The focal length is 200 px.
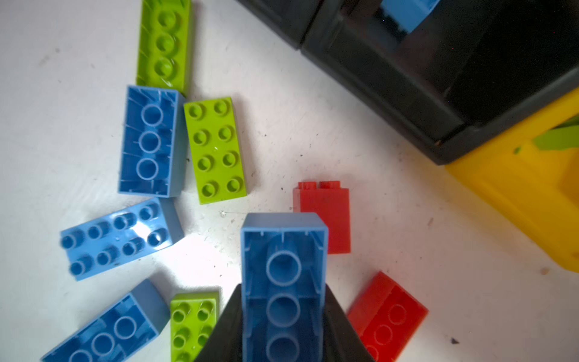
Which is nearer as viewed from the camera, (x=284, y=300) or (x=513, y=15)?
(x=284, y=300)

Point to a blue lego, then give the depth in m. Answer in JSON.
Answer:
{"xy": [283, 266], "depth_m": 0.079}

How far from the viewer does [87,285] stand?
0.479 feet

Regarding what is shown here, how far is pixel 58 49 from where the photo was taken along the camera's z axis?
0.482 feet

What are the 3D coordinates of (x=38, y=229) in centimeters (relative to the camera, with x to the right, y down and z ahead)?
(-17.1, 3.3, 14.4)

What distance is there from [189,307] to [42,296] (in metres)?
0.11

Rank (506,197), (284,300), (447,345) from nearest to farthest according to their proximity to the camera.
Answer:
(284,300) → (506,197) → (447,345)

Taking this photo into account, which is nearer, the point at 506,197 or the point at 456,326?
the point at 506,197

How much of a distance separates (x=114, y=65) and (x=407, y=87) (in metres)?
0.20

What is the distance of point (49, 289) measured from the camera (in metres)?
0.14

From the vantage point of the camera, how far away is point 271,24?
0.13 meters

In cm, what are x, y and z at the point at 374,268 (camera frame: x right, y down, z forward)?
(7.7, 6.6, 16.1)

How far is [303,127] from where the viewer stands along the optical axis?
0.16m

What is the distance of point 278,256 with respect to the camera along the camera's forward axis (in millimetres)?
82

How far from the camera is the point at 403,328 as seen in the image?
139mm

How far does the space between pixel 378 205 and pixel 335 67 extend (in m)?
0.10

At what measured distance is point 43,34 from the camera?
0.15m

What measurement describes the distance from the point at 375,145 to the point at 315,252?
0.386 ft
